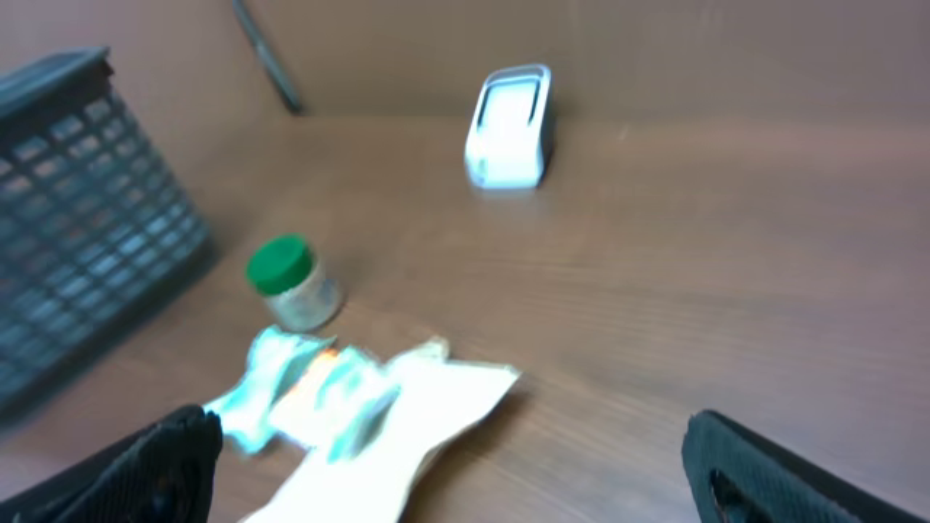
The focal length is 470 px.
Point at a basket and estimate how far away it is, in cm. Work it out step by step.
Position in the image: (105, 234)
Endpoints: (106, 48), (106, 345)
Apparent span = 345 − 48 = 297 px
Actual span ≈ 33.9 cm
Depth = focal length × actual span / apparent span = 470 × 33.9 / 297 = 53.6 cm
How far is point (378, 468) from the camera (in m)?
0.334
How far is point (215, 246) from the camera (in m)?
0.693
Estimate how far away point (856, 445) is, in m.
0.277
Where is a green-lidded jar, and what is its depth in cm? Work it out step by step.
Position in the image: (285, 273)
Endpoints: (266, 245), (323, 322)
Apparent span = √((323 − 266)² + (322 − 245)²) = 96 px
Actual span ≈ 9.6 cm
Depth = focal length × actual span / apparent span = 470 × 9.6 / 96 = 47.0 cm
